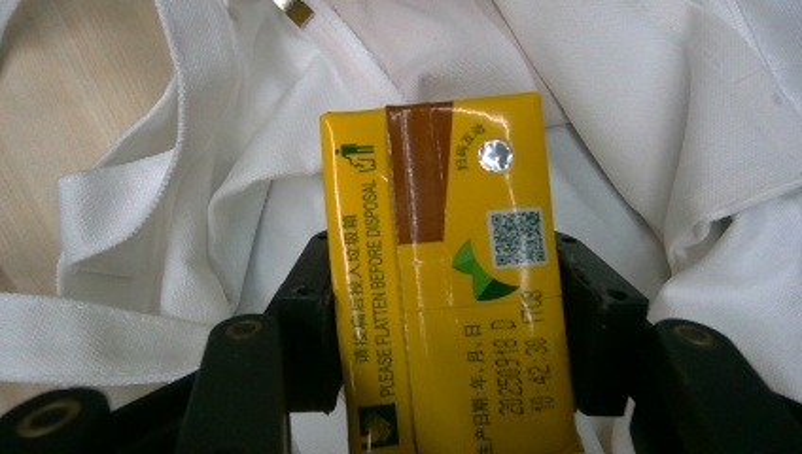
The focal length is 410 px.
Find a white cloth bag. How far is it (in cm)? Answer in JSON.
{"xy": [672, 74], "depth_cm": 15.7}
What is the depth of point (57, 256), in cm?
16.1
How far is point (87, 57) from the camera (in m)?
0.170
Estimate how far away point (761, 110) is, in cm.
13.5
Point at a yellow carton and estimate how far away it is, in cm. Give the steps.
Location: (447, 275)
Opposite edges: (336, 295), (556, 271)
Span in the image = sqrt((556 - 336)^2 + (295 - 271)^2) = 221 px
True span: about 3.4 cm
Distance from the camera = focal length * true span / span in the image = 410 * 3.4 / 221 = 6.3 cm
